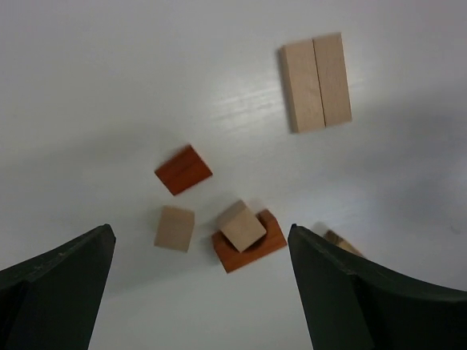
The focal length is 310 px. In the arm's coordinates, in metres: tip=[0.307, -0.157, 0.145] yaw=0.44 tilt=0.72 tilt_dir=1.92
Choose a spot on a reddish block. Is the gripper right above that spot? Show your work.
Reddish block: pixel (184, 170)
Going straight down, the gripper lands at: (193, 190)
Error right in the picture: about -0.008 m
Error up in the picture: about 0.020 m
Picture right, in the arm's axes = (cos(yaw), sin(yaw)) = (cos(0.44), sin(0.44)) = (0.905, 0.426)
Picture up, in the arm's axes = (-sin(yaw), cos(yaw)) = (-0.426, 0.905)
Move = error right * picture right + error up * picture up = -0.008 * (0.905, 0.426) + 0.020 * (-0.426, 0.905) = (-0.016, 0.015) m
New position = tip + move = (0.307, -0.157) + (-0.016, 0.015) = (0.291, -0.142) m
Distance to move = sqrt((-0.016)^2 + 0.015^2) = 0.022 m
Lined up (within 0.02 m)? 0.022 >= 0.02, so no
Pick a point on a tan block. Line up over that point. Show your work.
Tan block: pixel (238, 223)
Going straight down, the gripper lands at: (193, 190)
Error right in the picture: about 0.036 m
Error up in the picture: about -0.026 m
Picture right, in the arm's axes = (cos(yaw), sin(yaw)) = (cos(0.44), sin(0.44)) = (0.905, 0.426)
Picture up, in the arm's axes = (-sin(yaw), cos(yaw)) = (-0.426, 0.905)
Move = error right * picture right + error up * picture up = 0.036 * (0.905, 0.426) + (-0.026) * (-0.426, 0.905) = (0.044, -0.008) m
New position = tip + move = (0.307, -0.157) + (0.044, -0.008) = (0.351, -0.165) m
Distance to move = sqrt(0.044^2 + (-0.008)^2) = 0.045 m
Already lined up (within 0.02 m)? 0.045 >= 0.02, so no
